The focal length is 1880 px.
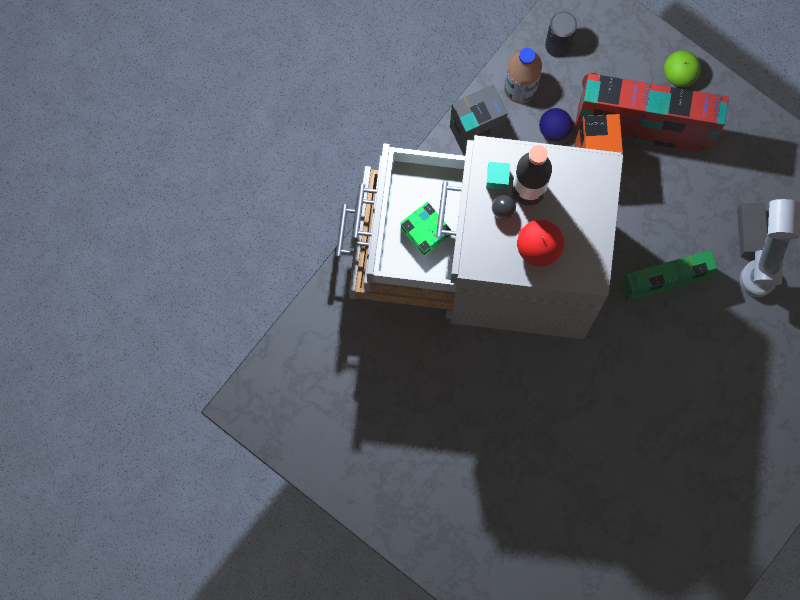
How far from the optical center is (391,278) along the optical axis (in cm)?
340.3

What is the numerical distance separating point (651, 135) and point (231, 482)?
4.773 ft

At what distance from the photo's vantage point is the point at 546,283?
328.2 cm

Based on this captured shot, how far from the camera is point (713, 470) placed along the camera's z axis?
365.2 cm

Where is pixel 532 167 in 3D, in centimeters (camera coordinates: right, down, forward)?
(22.1, -22.1, 312.3)

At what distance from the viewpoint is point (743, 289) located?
3.715 meters

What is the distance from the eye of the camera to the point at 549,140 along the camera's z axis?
12.407 ft

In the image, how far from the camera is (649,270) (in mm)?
3631

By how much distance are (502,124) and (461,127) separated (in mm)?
93

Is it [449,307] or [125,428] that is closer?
[449,307]

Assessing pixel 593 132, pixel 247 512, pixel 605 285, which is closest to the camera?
pixel 605 285

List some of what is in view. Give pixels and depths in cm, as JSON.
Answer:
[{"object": "ball", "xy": [503, 207], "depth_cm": 326.5}]

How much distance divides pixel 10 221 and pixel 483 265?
179.6 cm

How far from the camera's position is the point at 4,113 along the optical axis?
4.740m

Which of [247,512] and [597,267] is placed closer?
[597,267]

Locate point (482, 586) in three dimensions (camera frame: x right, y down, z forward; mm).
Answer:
(159, 551, 3607)

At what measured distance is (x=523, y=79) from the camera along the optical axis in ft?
11.981

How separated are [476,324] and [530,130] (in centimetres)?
41.8
